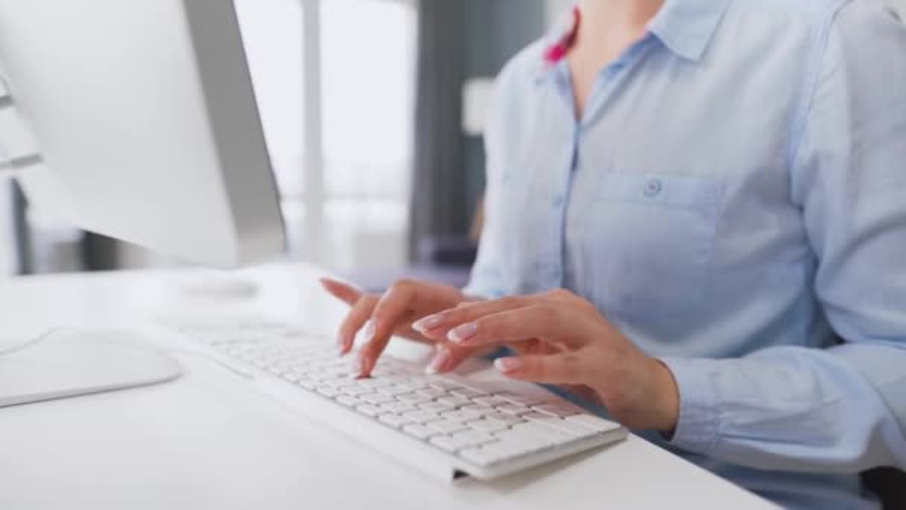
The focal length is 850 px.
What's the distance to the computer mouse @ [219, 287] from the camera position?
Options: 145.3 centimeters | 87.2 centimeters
87.2 centimeters
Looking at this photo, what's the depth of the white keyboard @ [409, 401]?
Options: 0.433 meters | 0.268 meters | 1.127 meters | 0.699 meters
0.433 meters
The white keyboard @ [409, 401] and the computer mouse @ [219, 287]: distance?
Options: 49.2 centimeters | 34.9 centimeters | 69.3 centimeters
49.2 centimeters
